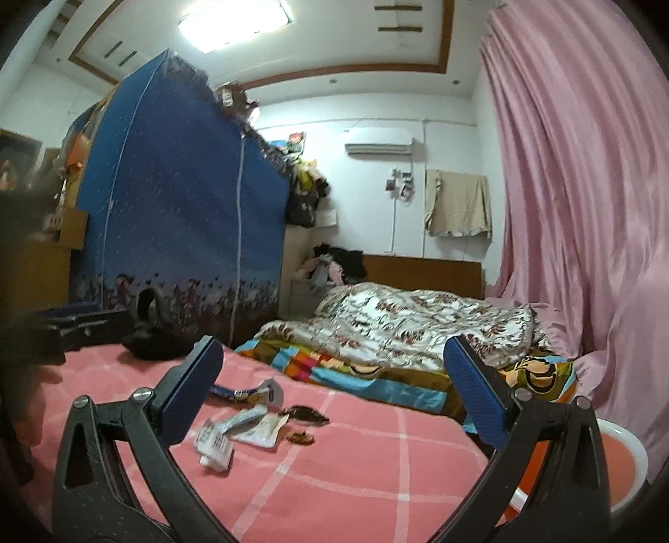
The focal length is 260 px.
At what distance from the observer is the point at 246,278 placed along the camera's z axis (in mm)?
1506

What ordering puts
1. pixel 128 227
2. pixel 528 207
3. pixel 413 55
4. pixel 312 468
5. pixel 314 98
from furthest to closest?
1. pixel 314 98
2. pixel 413 55
3. pixel 528 207
4. pixel 128 227
5. pixel 312 468

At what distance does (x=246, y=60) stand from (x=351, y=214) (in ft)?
8.546

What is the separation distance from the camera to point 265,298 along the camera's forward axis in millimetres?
1754

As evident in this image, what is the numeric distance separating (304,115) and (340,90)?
24.85 inches

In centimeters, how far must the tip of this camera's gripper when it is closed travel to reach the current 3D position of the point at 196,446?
16.0

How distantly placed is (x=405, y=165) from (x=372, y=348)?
8.030ft

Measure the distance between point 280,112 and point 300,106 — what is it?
30.8cm

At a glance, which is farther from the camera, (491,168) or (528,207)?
(491,168)

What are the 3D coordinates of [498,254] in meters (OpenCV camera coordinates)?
(1.616, -0.104, 2.069)

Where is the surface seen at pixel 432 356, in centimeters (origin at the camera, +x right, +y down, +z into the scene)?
(34.0, 30.2, 76.1)

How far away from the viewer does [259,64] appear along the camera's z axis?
2599 millimetres

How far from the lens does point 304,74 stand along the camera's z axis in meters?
2.732

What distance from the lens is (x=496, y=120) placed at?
154.2cm

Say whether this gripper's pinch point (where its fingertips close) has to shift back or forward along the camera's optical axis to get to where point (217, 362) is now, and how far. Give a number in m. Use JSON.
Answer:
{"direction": "back", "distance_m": 0.026}

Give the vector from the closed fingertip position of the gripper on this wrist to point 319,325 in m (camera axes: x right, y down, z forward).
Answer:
(-0.046, 0.230, 0.991)

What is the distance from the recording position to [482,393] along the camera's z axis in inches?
2.94

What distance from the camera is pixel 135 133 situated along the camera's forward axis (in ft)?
2.236

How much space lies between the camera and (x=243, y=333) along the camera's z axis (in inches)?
58.55

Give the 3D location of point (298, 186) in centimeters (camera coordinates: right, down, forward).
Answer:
(-28.7, -73.4, 229.7)

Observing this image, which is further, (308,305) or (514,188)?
(308,305)

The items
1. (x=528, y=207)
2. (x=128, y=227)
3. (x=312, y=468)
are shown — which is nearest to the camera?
(x=312, y=468)

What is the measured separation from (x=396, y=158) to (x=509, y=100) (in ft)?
5.376

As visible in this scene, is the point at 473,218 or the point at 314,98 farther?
the point at 314,98

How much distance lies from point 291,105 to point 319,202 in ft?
5.609

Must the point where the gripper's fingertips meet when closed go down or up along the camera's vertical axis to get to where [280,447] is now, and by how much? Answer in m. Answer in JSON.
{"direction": "down", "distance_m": 0.141}

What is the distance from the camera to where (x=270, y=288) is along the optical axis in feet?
6.055
